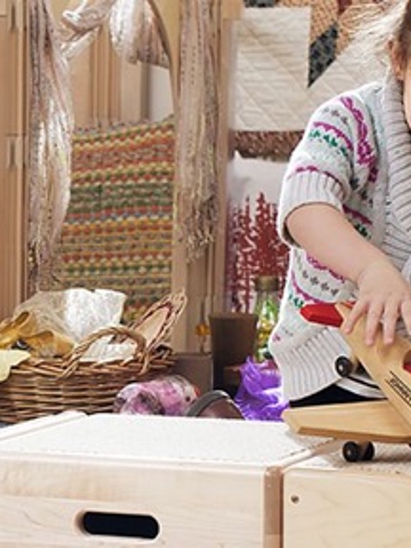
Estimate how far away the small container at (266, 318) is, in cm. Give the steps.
Endpoints: (269, 275), (265, 360)
Actual size ≈ 16.8 cm
Apparent size = √((269 − 265)² + (360 − 275)²) = 85 px
Focal length ≈ 2100 px
Depth = focal length × actual size / apparent size = 2100 × 16.8 / 85 = 415.1 cm
